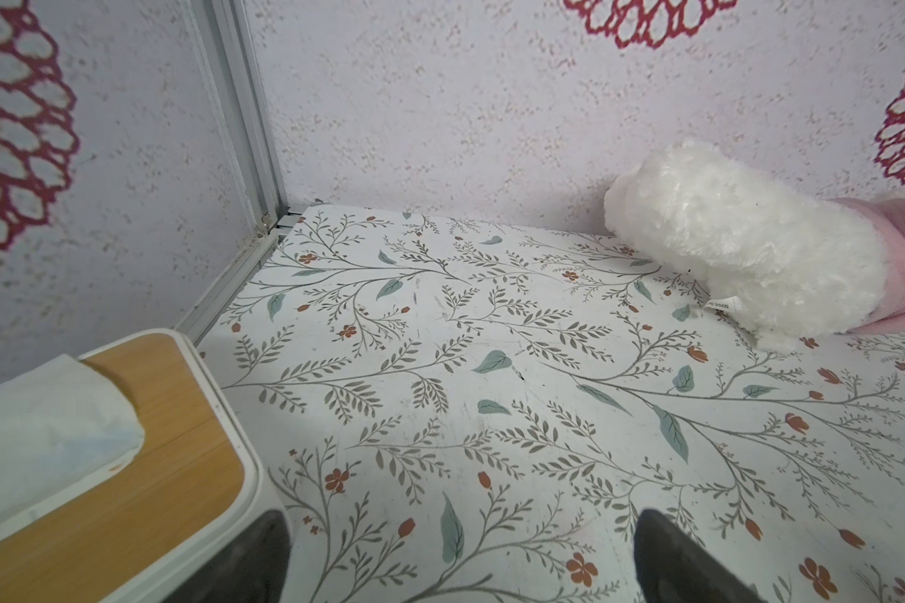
<question>Figure out the distance from the fingertips to the white plush toy. Tell me briefly.</question>
<answer>30.6cm.</answer>
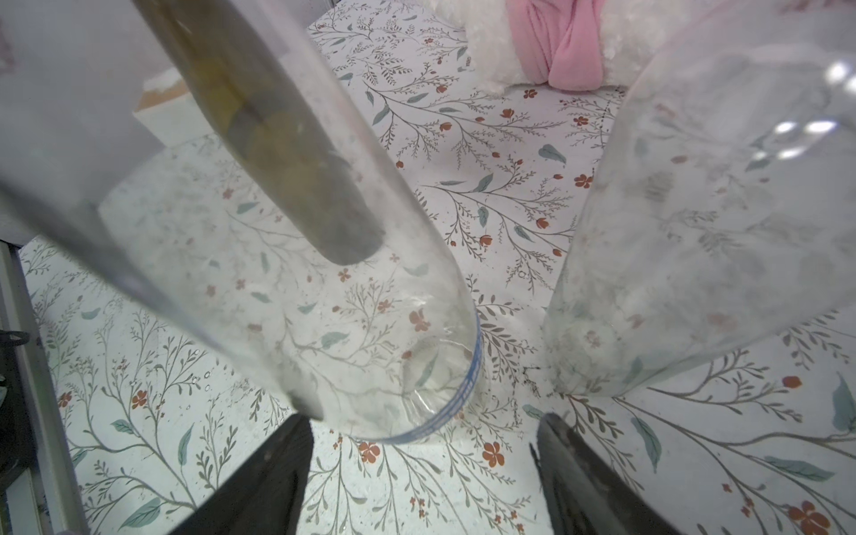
<question>Figure out the distance from the fingertips to the white plush toy. Tell me briefly.</question>
<answer>34.1cm.</answer>
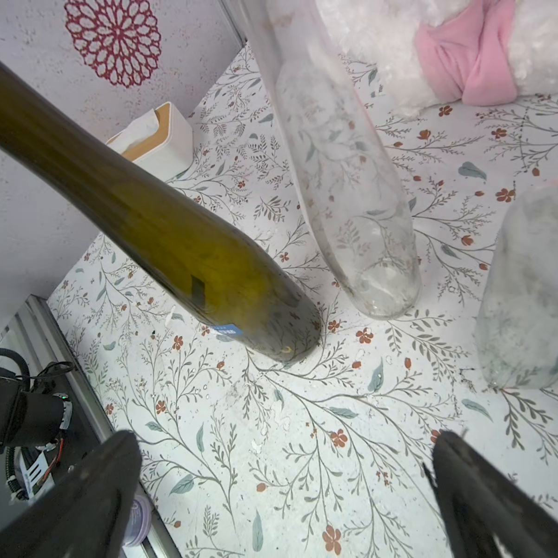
<question>Figure out the distance from the fingertips to the dark olive bottle. Tell me briefly.</question>
<answer>13.3cm.</answer>
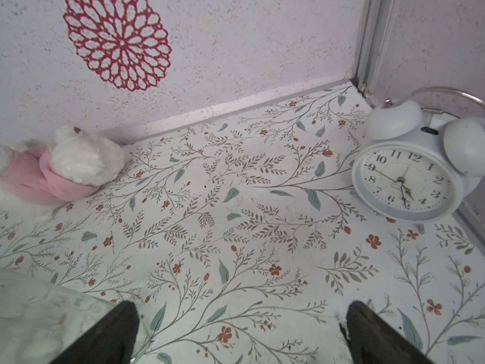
<question>Figure out the distance from the fingertips to the alarm clock. Tell me briefly.</question>
<answer>22.4cm.</answer>
